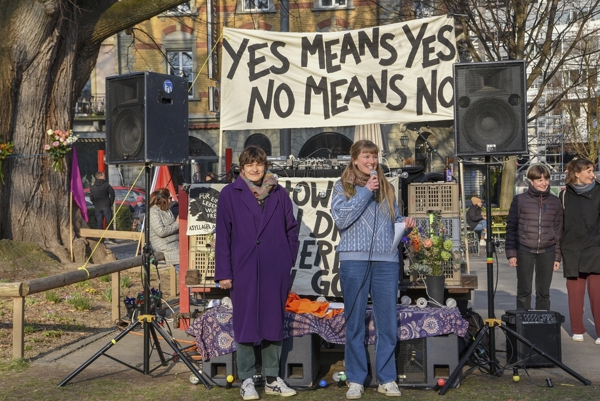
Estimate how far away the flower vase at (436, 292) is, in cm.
654.7
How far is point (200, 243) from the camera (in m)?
7.316
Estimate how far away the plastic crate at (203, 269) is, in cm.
725.4
